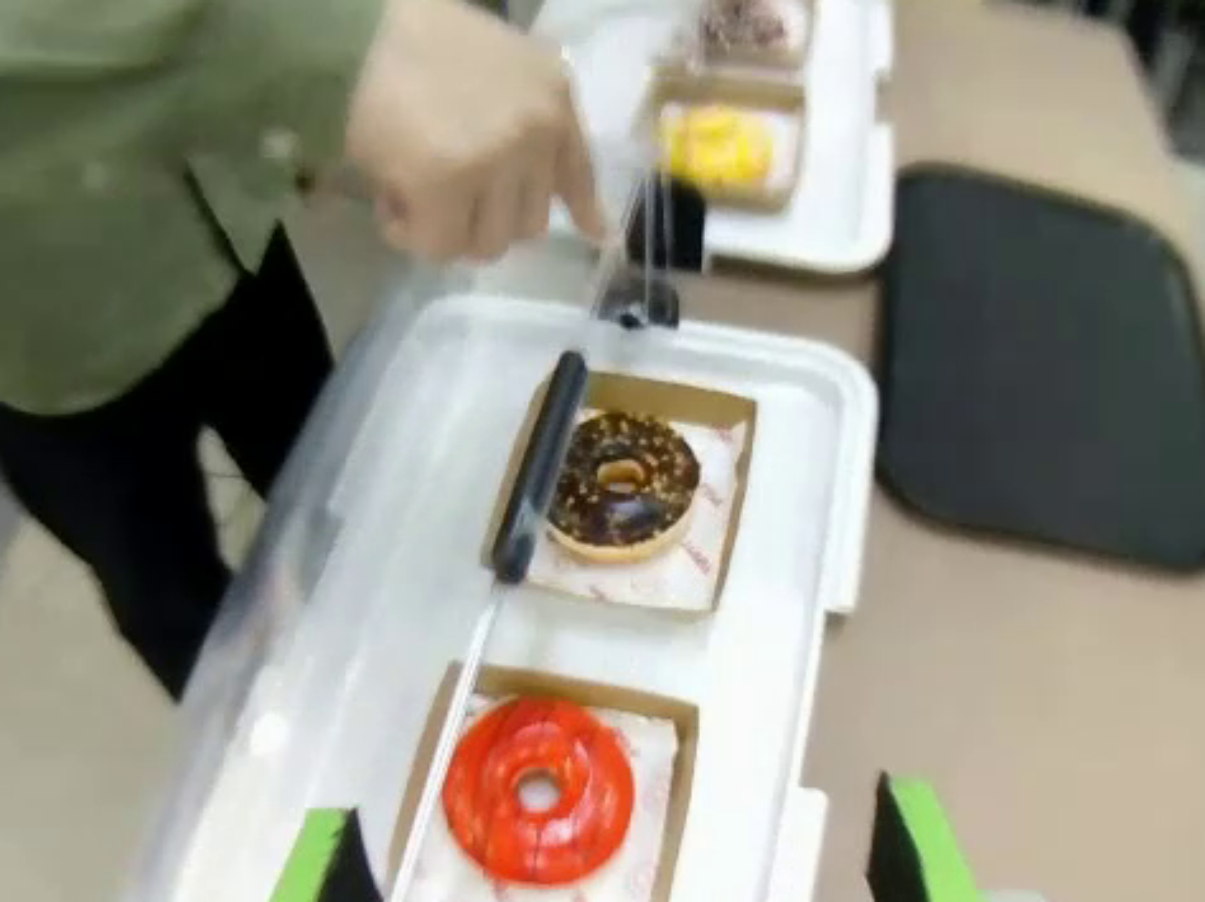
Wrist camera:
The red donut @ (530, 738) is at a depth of 43.6 cm.
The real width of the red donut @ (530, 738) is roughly 9.1 cm.
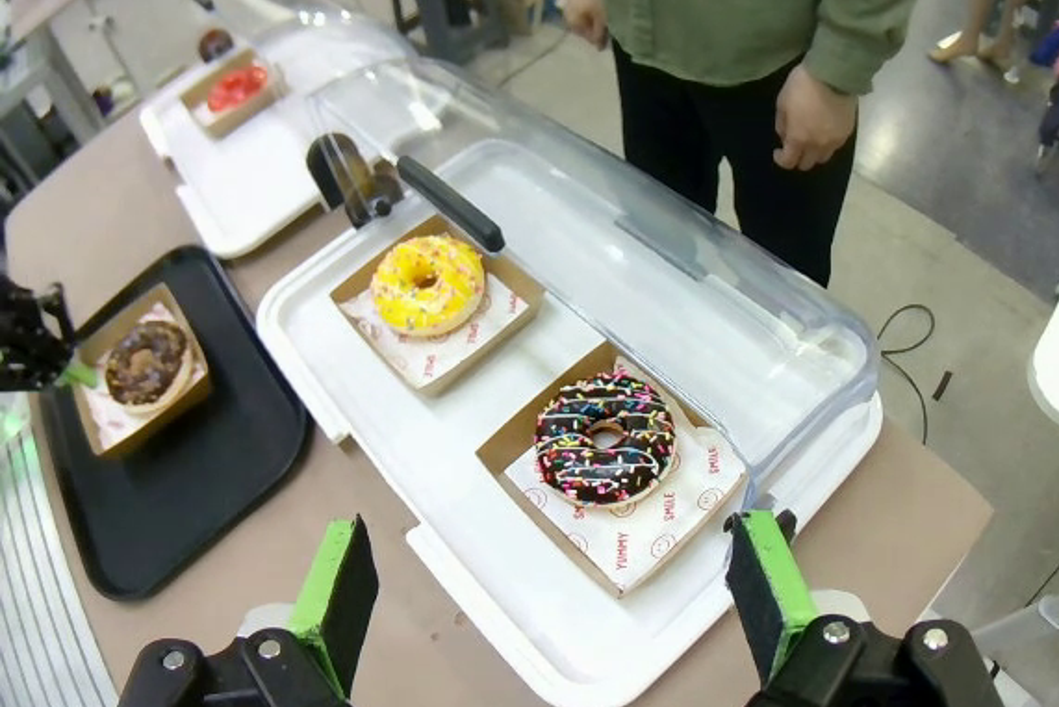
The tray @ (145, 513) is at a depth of 46.6 cm.
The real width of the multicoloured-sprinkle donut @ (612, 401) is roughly 8.8 cm.
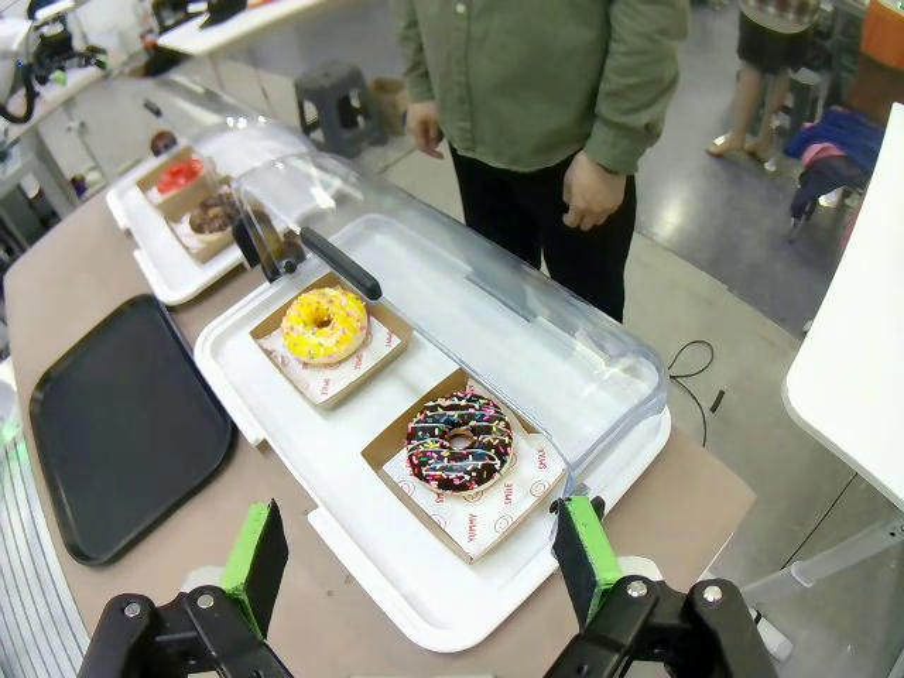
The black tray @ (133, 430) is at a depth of 51.5 cm.
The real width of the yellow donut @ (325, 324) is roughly 9.3 cm.
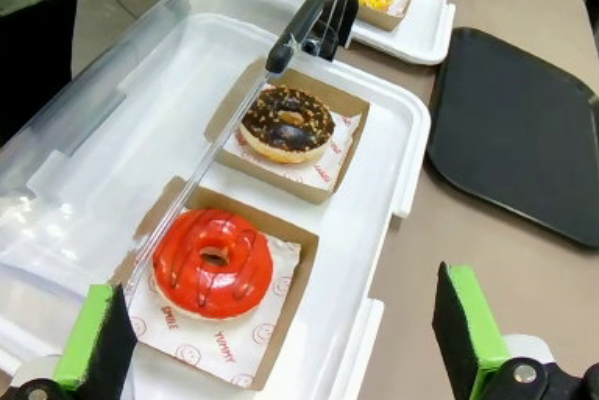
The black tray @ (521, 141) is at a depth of 63.6 cm.
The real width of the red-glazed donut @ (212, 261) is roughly 8.7 cm.
